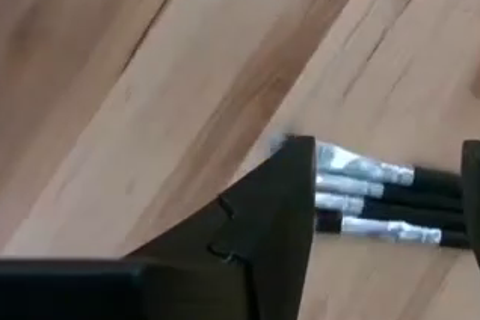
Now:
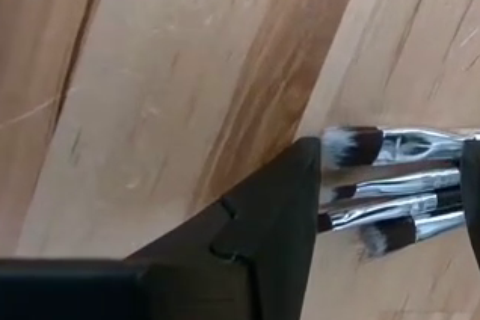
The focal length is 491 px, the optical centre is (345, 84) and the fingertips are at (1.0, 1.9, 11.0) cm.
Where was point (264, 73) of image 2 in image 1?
[254, 77]
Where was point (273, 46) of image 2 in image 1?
[264, 60]
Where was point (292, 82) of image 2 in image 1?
[270, 89]
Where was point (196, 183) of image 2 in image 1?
[194, 137]
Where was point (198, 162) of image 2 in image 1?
[199, 123]
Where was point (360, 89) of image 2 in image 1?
[319, 107]
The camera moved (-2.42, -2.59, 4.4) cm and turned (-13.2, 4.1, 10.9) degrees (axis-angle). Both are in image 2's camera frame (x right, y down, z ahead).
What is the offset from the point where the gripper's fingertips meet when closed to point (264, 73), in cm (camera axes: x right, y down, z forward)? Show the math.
Match in image 1: (254, 77)
Lens distortion: small
Corrected for the turn = (254, 77) rotated by (13.2, -4.1, -10.9) degrees = (204, -17)
Parallax in y = -17 − 73 = -90 px
Pixels from centre = -17 − 84 = -101 px
Depth = (focal length × move down − pixels from centre × move ahead) ÷ parallax = (491 × (-2.59) − (-101) × 4.4) ÷ (-90) = (-1271.69 − (-444.4)) ÷ (-90) = -827.29 ÷ (-90) = 9.2 cm
Right of the camera = (x − centre x) × depth ÷ focal length = (264 − 345) × 9.2 ÷ 491 = -1.5 cm
Down from the camera = (y − centre y) × depth ÷ focal length = (73 − 84) × 9.2 ÷ 491 = -0.2 cm
Offset = (right, down, depth) − fingertips = (-1.5, -0.2, 9.2) − (1.0, 1.9, 11.0) = (-2.5, -2.1, -1.8) cm
Would closing now pinch that exact spot? no
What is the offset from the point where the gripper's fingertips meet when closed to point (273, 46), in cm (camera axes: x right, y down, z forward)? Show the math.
Match in image 1: (264, 60)
Lens distortion: small
Corrected for the turn = (264, 60) rotated by (13.2, -4.1, -10.9) degrees = (210, -37)
Parallax in y = -37 − 46 = -83 px
Pixels from centre = -37 − 84 = -121 px
Depth = (focal length × move down − pixels from centre × move ahead) ÷ parallax = (491 × (-2.59) − (-121) × 4.4) ÷ (-83) = (-1271.69 − (-532.4)) ÷ (-83) = -739.29 ÷ (-83) = 8.9 cm
Right of the camera = (x − centre x) × depth ÷ focal length = (273 − 345) × 8.9 ÷ 491 = -1.3 cm
Down from the camera = (y − centre y) × depth ÷ focal length = (46 − 84) × 8.9 ÷ 491 = -0.7 cm
Offset = (right, down, depth) − fingertips = (-1.3, -0.7, 8.9) − (1.0, 1.9, 11.0) = (-2.3, -2.6, -2.1) cm
Would closing now pinch that exact spot? no
